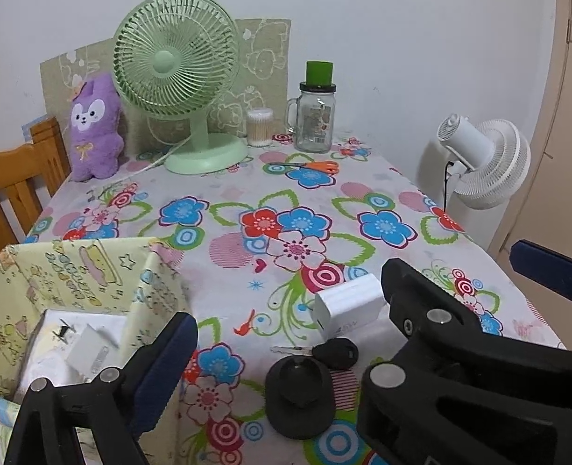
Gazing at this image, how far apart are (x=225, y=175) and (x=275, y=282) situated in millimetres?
263

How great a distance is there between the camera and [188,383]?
0.20m

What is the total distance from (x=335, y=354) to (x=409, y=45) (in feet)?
2.45

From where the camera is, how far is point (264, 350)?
0.764ft

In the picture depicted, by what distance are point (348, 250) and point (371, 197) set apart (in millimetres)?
138

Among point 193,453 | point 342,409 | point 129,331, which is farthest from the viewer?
point 342,409

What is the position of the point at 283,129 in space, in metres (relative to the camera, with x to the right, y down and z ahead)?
(-0.008, -0.250, 0.669)

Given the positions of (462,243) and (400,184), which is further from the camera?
(400,184)

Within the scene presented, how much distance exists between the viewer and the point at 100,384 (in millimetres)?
65

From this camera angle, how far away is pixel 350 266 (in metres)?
0.32

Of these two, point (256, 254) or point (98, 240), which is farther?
point (256, 254)

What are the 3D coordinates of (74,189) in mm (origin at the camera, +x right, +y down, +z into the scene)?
(-443, -90, 473)

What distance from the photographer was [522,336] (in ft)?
0.71

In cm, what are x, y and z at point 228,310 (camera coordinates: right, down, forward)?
(-5.6, 7.5, 26.7)

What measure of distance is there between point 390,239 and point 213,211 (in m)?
0.25

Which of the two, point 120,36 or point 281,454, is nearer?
point 281,454

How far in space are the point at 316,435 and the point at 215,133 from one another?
60.0 centimetres

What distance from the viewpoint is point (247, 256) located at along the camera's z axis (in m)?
0.33

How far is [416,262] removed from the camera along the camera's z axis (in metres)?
0.32

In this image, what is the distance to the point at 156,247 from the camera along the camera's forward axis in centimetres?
19.3

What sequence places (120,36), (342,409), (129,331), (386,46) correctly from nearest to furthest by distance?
(129,331) → (342,409) → (120,36) → (386,46)

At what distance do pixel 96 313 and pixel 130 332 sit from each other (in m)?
0.14

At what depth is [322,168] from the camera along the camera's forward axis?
1.668 ft
